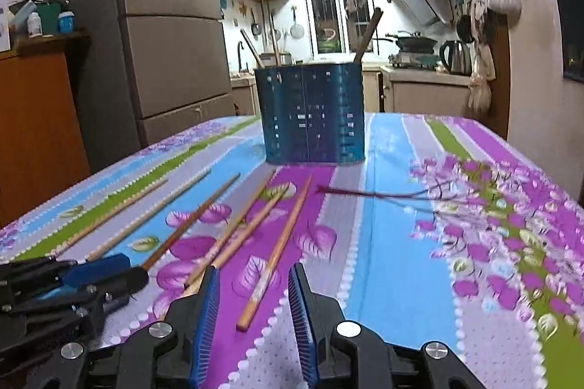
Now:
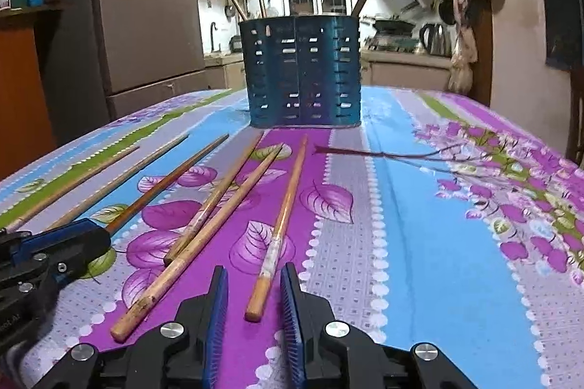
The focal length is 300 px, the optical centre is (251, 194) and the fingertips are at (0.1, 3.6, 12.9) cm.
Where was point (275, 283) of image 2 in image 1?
[261, 306]
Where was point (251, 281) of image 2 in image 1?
[243, 302]
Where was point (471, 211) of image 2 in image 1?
[437, 250]
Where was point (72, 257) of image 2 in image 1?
[116, 289]
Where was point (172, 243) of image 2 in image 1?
[191, 271]
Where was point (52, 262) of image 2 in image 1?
[101, 293]
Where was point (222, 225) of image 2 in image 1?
[230, 259]
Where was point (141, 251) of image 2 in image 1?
[168, 276]
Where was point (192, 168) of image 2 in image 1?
[212, 206]
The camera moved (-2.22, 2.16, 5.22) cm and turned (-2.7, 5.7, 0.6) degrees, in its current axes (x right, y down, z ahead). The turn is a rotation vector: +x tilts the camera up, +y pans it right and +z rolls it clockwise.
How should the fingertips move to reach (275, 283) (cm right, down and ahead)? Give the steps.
Match in image 1: (261, 306)
Lens distortion: small
Without the rotation = (261, 306) rotated by (2.7, -5.7, -0.6) degrees = (232, 290)
Parallax in x = 232 - 275 = -43 px
Pixels from centre = 232 - 251 = -19 px
Depth = (focal length * move right - pixels from centre * move ahead) / parallax = (300 * (-2.22) - (-19) * 5.22) / (-43) = (-666 - (-99.18)) / (-43) = -566.82 / (-43) = 13.2 cm
Right of the camera = (x - centre x) * depth / focal length = (275 - 251) * 13.2 / 300 = 1.1 cm
Down from the camera = (y - centre y) * depth / focal length = (283 - 194) * 13.2 / 300 = 3.9 cm
From the fingertips = (right, down, depth) - fingertips = (1.1, 3.9, 13.2) - (0.1, 3.6, 12.9) = (1.0, 0.3, 0.3) cm
Between the fingers? yes
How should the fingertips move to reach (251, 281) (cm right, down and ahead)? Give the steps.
Match in image 1: (243, 302)
Lens distortion: small
Without the rotation = (243, 302) rotated by (2.7, -5.7, -0.6) degrees = (214, 287)
Parallax in x = 214 - 251 = -37 px
Pixels from centre = 214 - 251 = -37 px
Depth = (focal length * move right - pixels from centre * move ahead) / parallax = (300 * (-2.22) - (-37) * 5.22) / (-37) = (-666 - (-193.14)) / (-37) = -472.86 / (-37) = 12.8 cm
Right of the camera = (x - centre x) * depth / focal length = (251 - 251) * 12.8 / 300 = 0.0 cm
Down from the camera = (y - centre y) * depth / focal length = (281 - 194) * 12.8 / 300 = 3.7 cm
From the fingertips = (right, down, depth) - fingertips = (0.0, 3.7, 12.8) - (0.1, 3.6, 12.9) = (-0.1, 0.1, -0.1) cm
Between the fingers? yes
